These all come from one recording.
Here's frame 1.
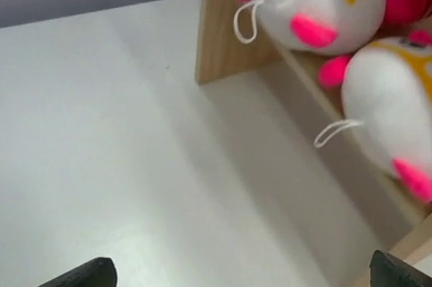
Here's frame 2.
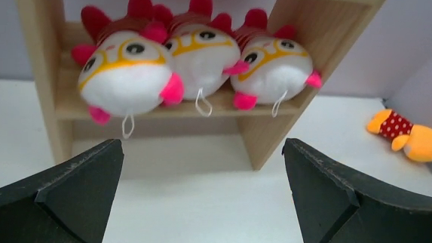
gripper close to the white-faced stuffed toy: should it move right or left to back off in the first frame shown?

Left

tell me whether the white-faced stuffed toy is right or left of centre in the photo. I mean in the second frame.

Left

